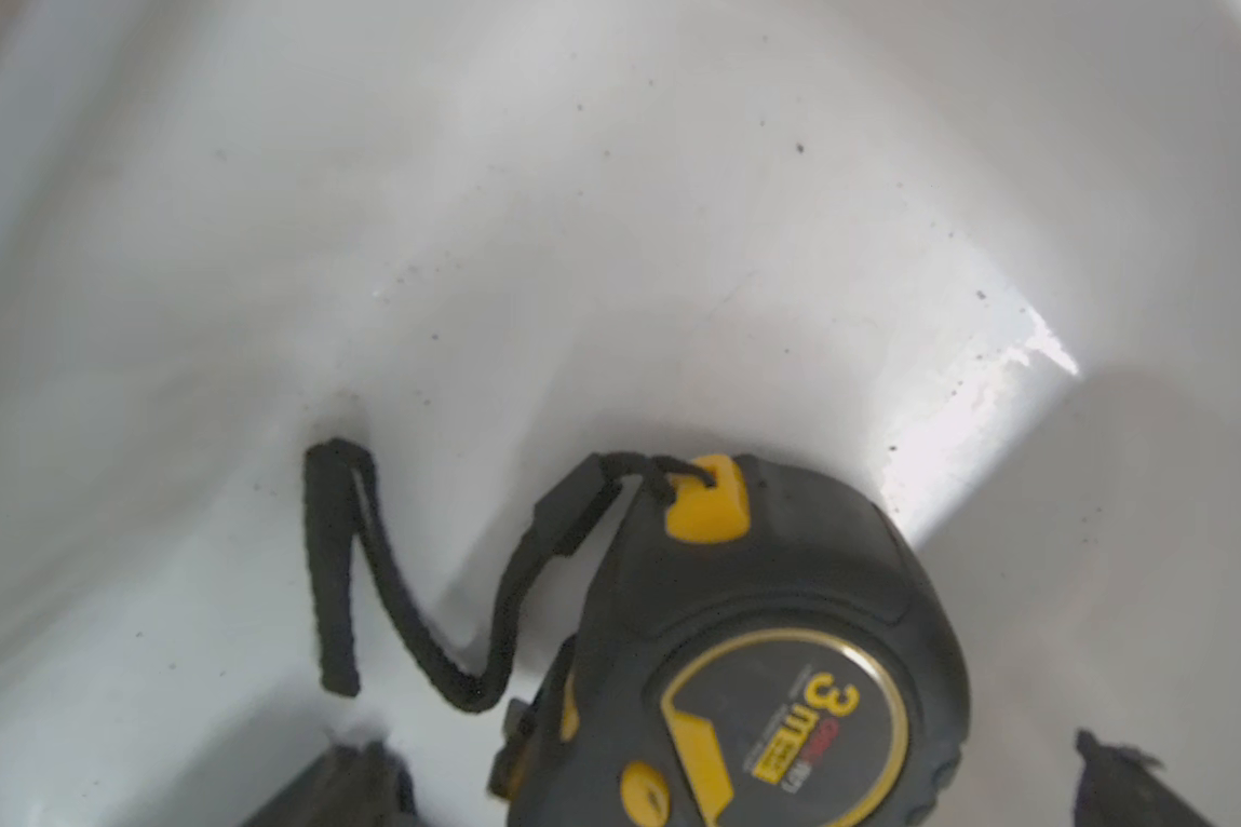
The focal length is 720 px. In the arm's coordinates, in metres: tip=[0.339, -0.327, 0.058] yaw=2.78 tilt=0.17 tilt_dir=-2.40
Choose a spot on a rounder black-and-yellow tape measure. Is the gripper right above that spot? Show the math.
Rounder black-and-yellow tape measure: pixel (744, 721)
Going straight down, the gripper lands at: (699, 733)
Error right in the picture ≈ 0.007 m
Error up in the picture ≈ 0.002 m
Picture right, in the arm's axes = (cos(yaw), sin(yaw)) = (cos(2.78), sin(2.78)) = (-0.935, 0.354)
Picture up, in the arm's axes = (-sin(yaw), cos(yaw)) = (-0.354, -0.935)
Move = error right · picture right + error up · picture up = 0.007 · (-0.935, 0.354) + 0.002 · (-0.354, -0.935) = (-0.007, 0.001) m
Target = tip + move = (0.339, -0.327) + (-0.007, 0.001) = (0.332, -0.326) m
Length of the move = √((-0.007)² + 0.001²) = 0.007 m
Lined up (within 0.02 m)? 0.007 < 0.02, so yes
